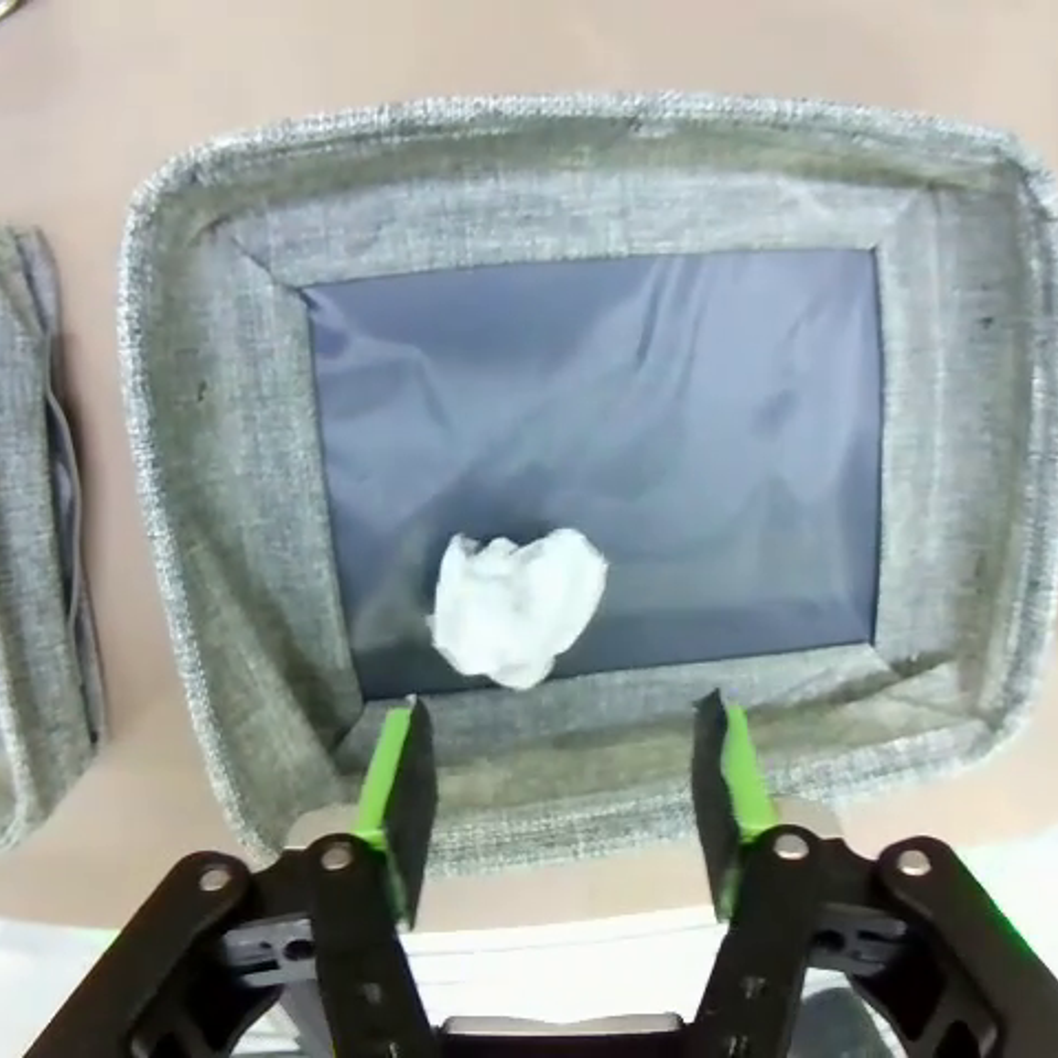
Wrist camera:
Teleop here, how wide is the paper ball so I can set the jaws? Use a full sentence. The paper ball has a width of 2.1in.
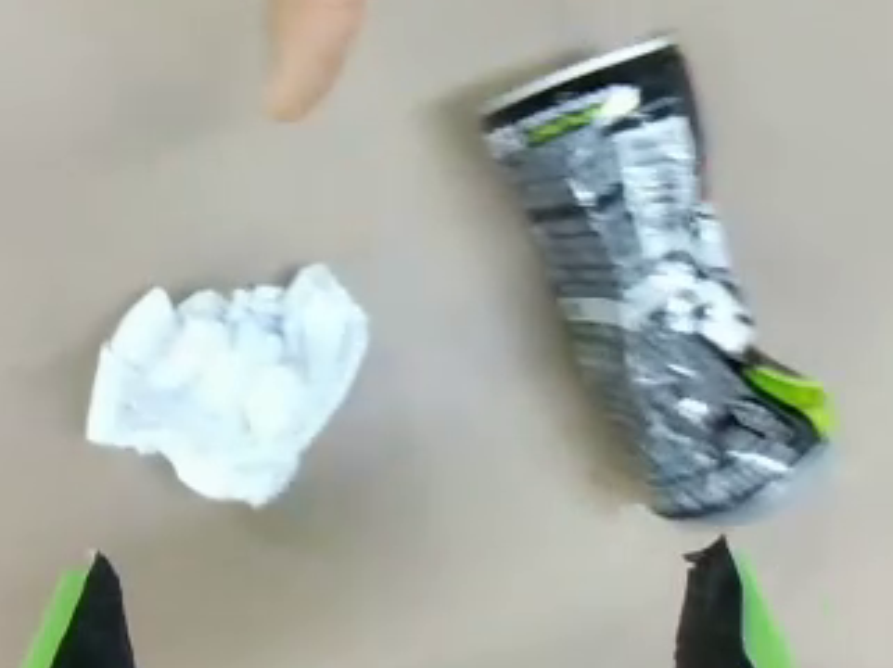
Teleop here, how wide is the crumpled white paper ball so I can set the jaws? Use a full sentence. The crumpled white paper ball has a width of 2.1in.
